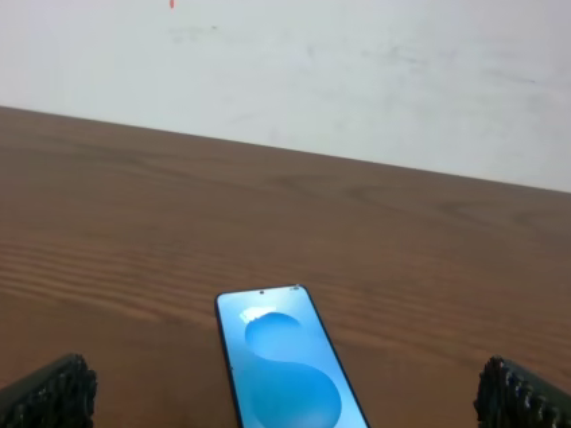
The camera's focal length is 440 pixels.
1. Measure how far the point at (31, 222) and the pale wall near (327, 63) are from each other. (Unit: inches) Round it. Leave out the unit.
15
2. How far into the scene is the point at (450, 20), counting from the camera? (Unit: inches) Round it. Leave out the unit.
20
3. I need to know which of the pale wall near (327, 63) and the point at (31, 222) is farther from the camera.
pale wall near (327, 63)
